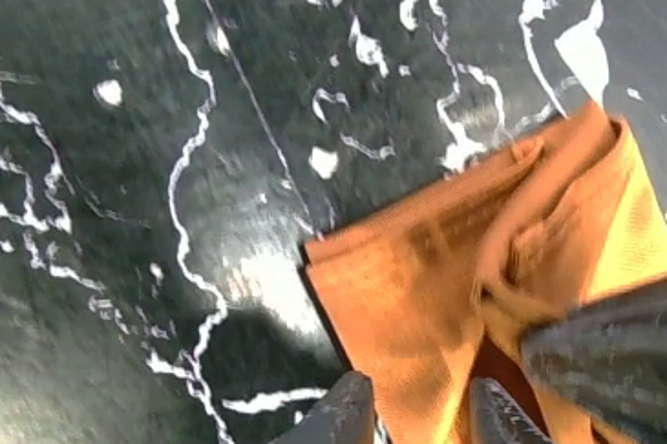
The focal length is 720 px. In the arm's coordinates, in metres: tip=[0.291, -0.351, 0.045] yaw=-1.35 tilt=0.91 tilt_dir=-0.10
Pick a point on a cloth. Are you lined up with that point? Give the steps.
Cloth: pixel (430, 289)
Spot straight below the gripper: (391, 385)
Gap right in the image ≈ 0.008 m
Gap up in the image ≈ 0.024 m
Image right, in the arm's axes = (cos(yaw), sin(yaw)) = (cos(-1.35), sin(-1.35)) = (0.219, -0.976)
Image up, in the arm's axes = (-sin(yaw), cos(yaw)) = (0.976, 0.219)
Move = gap right × image right + gap up × image up = 0.008 × (0.219, -0.976) + 0.024 × (0.976, 0.219) = (0.025, -0.003) m
Target = tip + move = (0.291, -0.351) + (0.025, -0.003) = (0.316, -0.354) m
Length of the move = √(0.025² + (-0.003)²) = 0.025 m
Lined up (within 0.02 m)? 0.025 ≥ 0.02, so no
